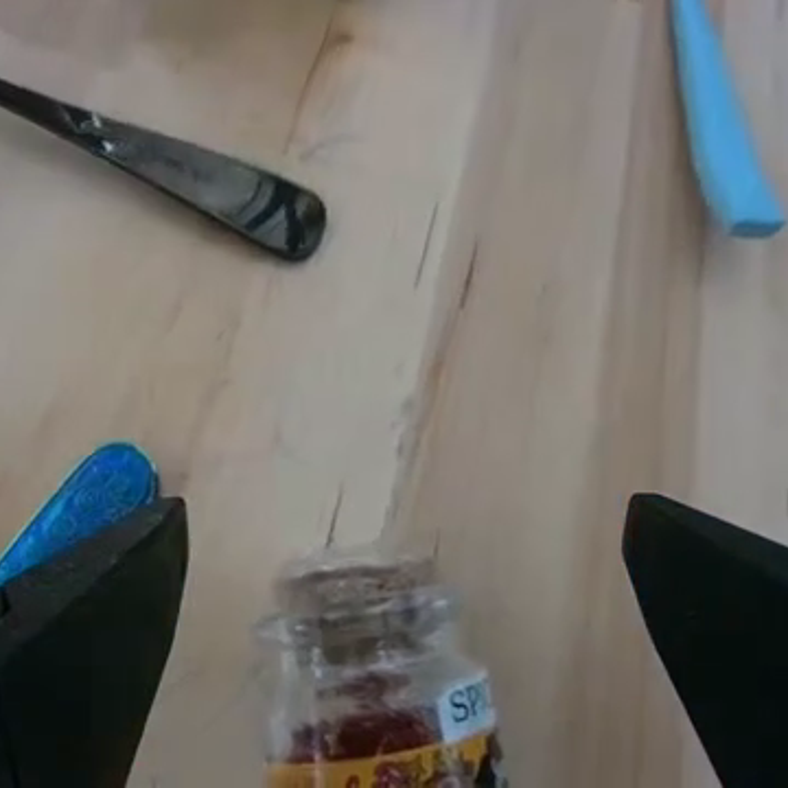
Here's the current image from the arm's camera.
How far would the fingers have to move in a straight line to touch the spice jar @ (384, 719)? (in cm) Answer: 3.0
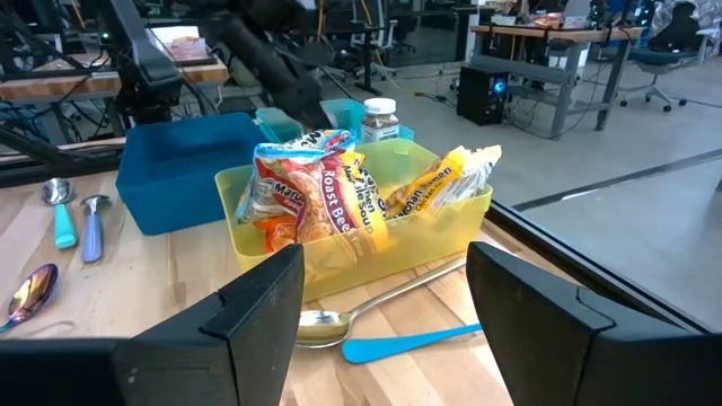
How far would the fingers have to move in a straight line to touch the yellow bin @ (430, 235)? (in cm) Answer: 24.6
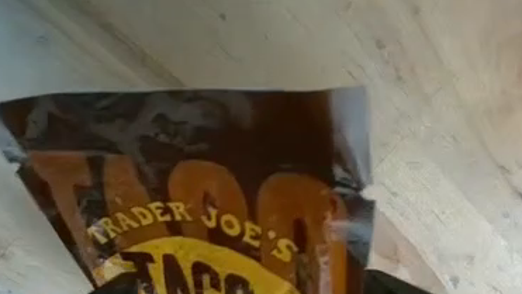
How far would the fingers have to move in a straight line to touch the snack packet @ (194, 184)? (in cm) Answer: 4.2
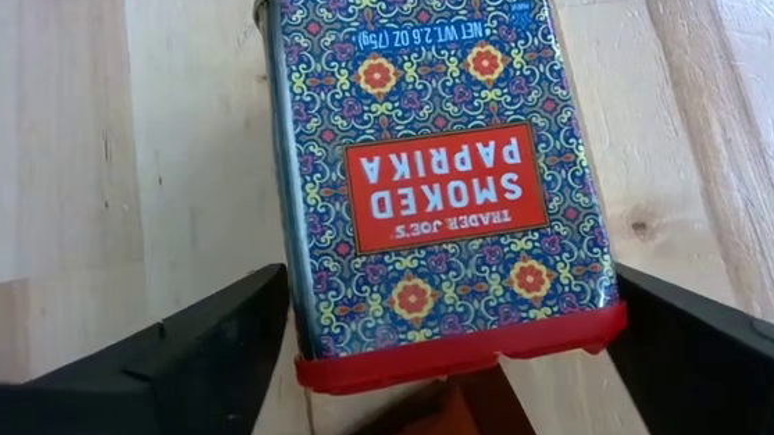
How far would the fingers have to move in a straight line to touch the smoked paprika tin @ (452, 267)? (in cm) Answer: 3.5
